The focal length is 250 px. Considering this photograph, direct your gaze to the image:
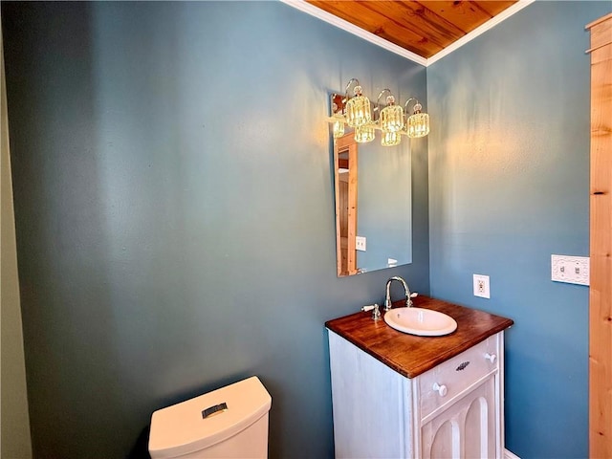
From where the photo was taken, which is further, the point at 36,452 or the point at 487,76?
the point at 487,76

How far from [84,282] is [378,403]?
3.91 ft

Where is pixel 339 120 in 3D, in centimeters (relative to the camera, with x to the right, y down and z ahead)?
(18, -57, 132)

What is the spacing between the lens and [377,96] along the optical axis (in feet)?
4.88

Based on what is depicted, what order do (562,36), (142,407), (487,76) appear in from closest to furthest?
(142,407), (562,36), (487,76)

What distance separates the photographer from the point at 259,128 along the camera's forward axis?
113 centimetres

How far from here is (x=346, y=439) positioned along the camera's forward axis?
48.6 inches

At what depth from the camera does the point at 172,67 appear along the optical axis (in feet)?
3.16

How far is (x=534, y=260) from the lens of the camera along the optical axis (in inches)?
49.9

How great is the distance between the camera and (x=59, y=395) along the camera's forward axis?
830 mm

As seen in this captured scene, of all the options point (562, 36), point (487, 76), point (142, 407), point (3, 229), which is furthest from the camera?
point (487, 76)

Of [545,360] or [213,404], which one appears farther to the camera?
[545,360]

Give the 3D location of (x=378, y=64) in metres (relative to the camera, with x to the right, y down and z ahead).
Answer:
(0.43, -0.98, 1.49)

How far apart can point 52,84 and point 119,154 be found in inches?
10.4

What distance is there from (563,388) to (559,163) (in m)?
1.07

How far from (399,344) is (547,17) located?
165 cm

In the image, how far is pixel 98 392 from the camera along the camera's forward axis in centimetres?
88

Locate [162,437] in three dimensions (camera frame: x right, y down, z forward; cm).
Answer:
(-46, 67, 81)

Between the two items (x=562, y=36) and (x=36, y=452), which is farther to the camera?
(x=562, y=36)

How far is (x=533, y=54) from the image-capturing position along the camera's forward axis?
1224mm

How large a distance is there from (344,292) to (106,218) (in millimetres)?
1112

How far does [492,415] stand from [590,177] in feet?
3.86

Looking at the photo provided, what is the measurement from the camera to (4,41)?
750 millimetres
